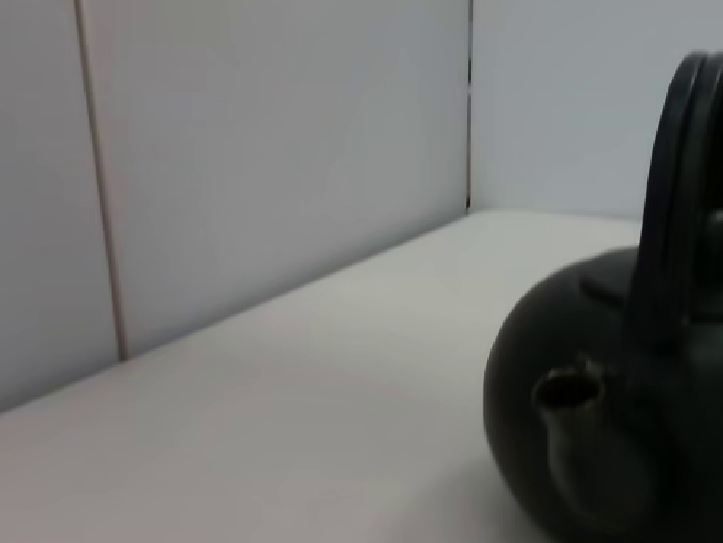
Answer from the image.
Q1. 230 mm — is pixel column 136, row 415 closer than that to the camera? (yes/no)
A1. no

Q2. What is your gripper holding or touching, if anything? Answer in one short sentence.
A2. No gripper is visible in the photo, and nothing can be seen being held.

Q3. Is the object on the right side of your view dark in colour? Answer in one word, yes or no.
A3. Yes

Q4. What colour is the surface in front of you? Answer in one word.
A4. White

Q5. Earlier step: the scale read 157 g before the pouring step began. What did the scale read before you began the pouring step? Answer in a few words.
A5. It read 157 g.

